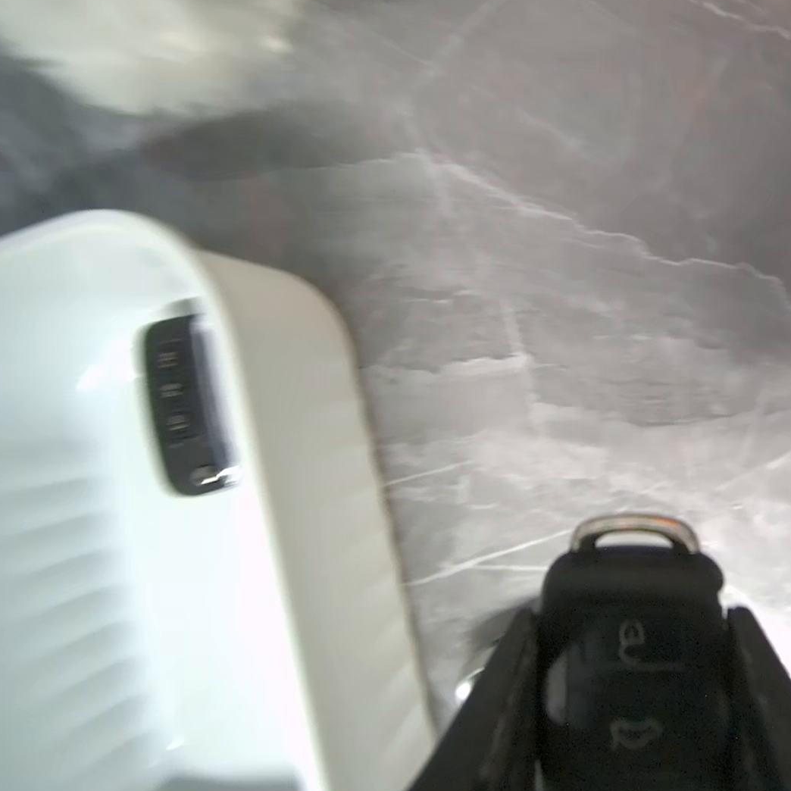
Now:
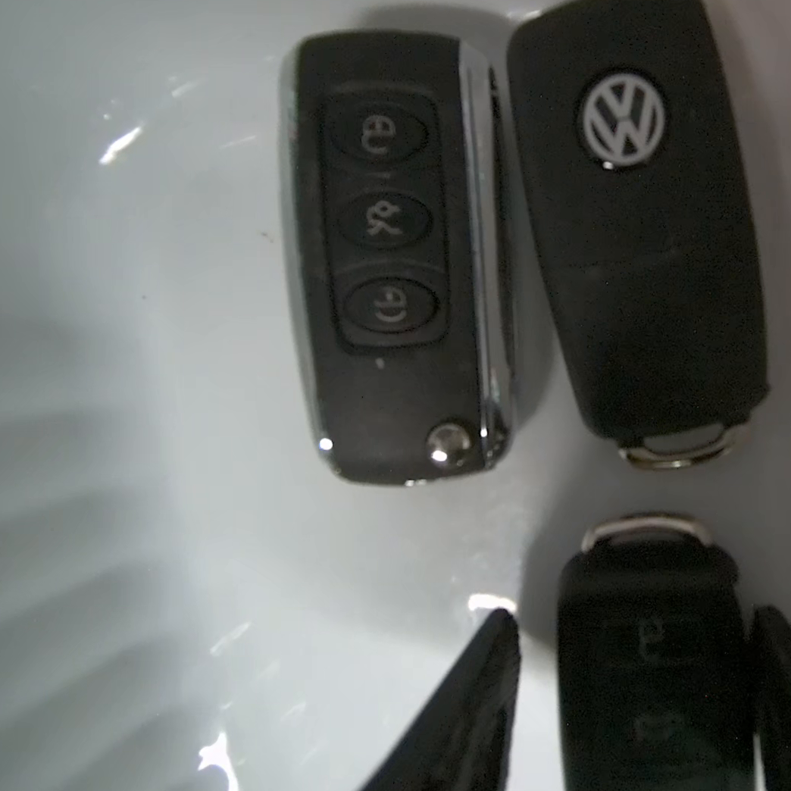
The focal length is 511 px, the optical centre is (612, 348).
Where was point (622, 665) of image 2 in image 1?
moved
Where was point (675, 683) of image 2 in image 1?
moved
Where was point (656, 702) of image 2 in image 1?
moved
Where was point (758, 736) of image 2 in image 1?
on the gripper
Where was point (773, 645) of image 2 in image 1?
on the gripper
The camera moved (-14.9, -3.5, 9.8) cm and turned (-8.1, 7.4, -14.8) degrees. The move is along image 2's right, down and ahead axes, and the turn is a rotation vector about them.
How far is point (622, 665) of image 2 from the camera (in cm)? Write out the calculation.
In image 1: it moved, so can't triangulate
Estimated depth ≈ 7.5 cm
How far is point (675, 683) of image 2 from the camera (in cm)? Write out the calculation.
In image 1: it moved, so can't triangulate
Estimated depth ≈ 7.5 cm
